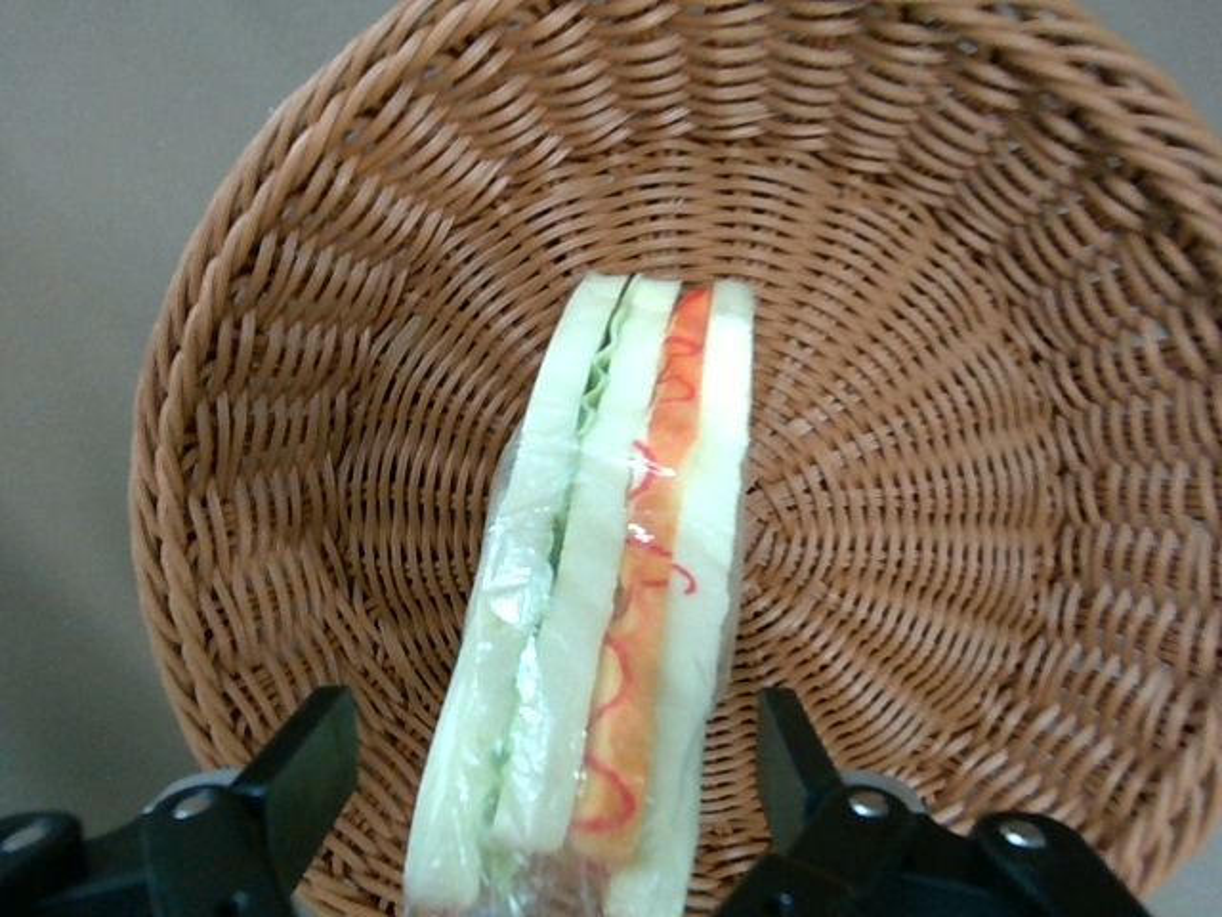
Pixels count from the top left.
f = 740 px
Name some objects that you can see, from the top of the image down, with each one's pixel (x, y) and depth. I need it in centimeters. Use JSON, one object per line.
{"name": "brown wicker basket", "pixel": [978, 243], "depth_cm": 21.0}
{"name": "wrapped sandwich", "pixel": [564, 763], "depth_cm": 12.6}

